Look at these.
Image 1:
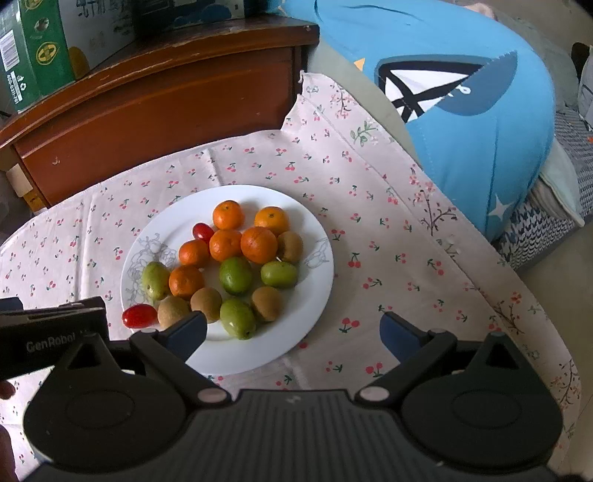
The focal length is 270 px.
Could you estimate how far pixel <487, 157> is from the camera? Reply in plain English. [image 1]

Estimated at 14.3 cm.

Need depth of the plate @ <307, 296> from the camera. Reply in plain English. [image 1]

Maybe 22.6 cm.

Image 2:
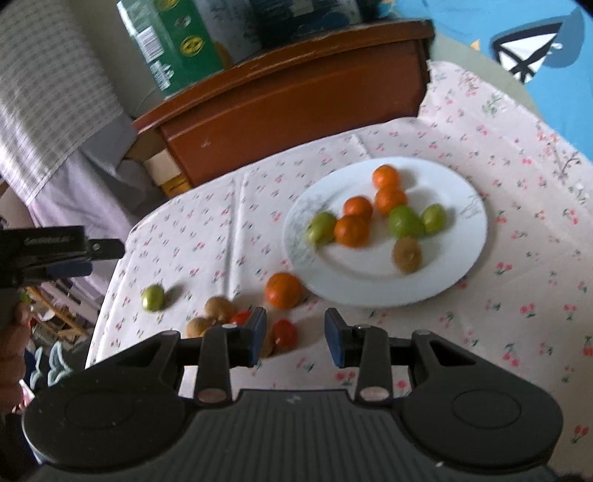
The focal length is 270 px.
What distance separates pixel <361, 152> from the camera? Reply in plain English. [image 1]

Around 27.2 cm.

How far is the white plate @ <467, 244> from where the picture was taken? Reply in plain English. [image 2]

About 20.0 cm.

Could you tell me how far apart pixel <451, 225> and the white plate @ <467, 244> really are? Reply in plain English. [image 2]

Roughly 3.1 cm in a straight line.

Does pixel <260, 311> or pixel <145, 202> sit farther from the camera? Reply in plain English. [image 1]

Looks like pixel <145, 202>.

